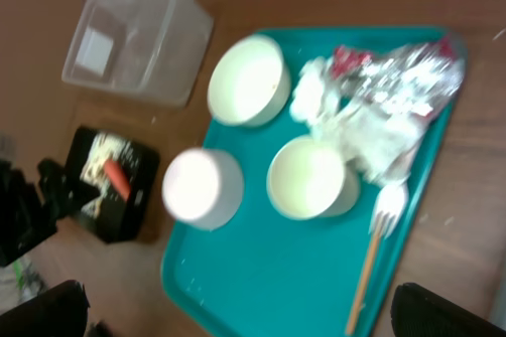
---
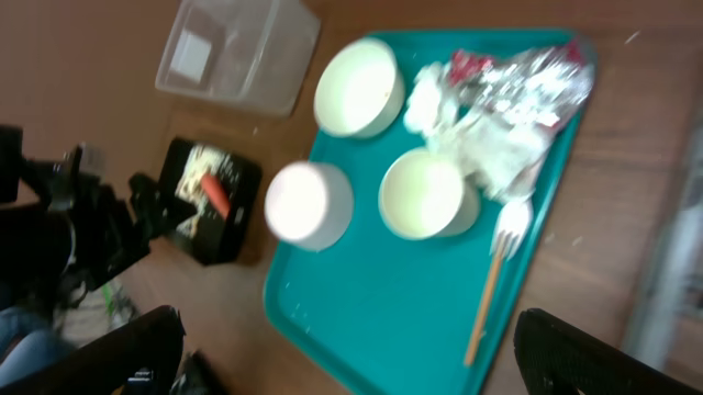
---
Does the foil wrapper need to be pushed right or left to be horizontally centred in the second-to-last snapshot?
left

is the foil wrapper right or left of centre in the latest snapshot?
right

